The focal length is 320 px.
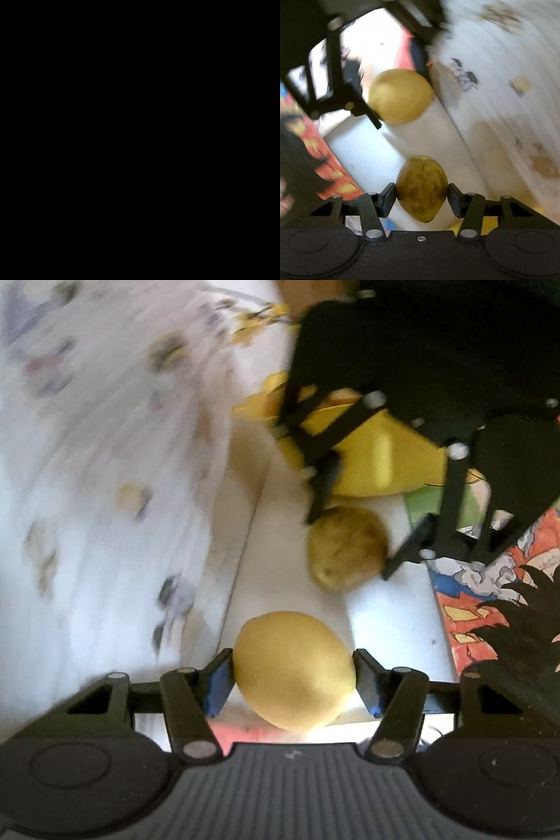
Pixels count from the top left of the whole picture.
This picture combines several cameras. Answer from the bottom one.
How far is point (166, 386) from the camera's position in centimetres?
13.4

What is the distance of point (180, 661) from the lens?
130 millimetres

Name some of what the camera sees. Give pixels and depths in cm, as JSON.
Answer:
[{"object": "speckled lemon", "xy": [345, 550], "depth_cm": 17.6}, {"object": "yellow bowl", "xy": [377, 461], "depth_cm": 21.1}, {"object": "bright yellow lemon", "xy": [293, 670], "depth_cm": 12.0}, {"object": "white board", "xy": [395, 630], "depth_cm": 16.8}]

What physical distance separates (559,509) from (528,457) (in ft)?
0.52

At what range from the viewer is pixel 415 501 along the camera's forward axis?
9.32 inches

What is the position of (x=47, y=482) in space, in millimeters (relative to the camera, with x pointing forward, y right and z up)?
(75, -70, 25)

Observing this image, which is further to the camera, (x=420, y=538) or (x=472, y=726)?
(x=420, y=538)

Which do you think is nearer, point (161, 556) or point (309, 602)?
point (161, 556)

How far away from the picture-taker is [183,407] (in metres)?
0.14

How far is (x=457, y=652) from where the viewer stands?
14.5 centimetres

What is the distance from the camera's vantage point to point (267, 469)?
1.127 feet

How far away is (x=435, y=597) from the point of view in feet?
0.57

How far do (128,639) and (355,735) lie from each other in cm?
11.1

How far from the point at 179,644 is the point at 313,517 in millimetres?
105

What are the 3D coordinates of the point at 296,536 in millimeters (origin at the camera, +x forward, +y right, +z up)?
(249, 12, 18)

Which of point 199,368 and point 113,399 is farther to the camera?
point 199,368

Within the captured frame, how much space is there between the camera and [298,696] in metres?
0.12

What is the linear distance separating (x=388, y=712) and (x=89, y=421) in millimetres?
141
